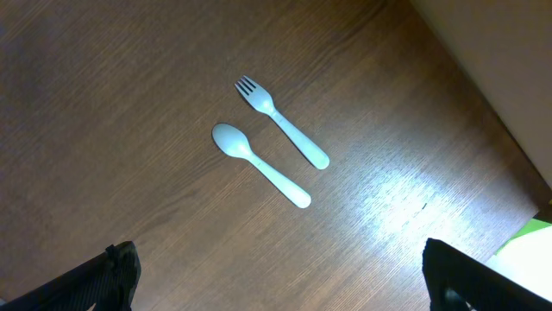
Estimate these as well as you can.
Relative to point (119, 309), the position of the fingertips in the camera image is higher.
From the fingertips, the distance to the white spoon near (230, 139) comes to 26.9 cm.
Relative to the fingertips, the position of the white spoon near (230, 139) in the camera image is higher.
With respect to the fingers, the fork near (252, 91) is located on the left.
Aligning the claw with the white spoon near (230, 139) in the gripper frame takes 5.6 cm left and 5.8 cm down.
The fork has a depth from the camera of 35.3 cm.
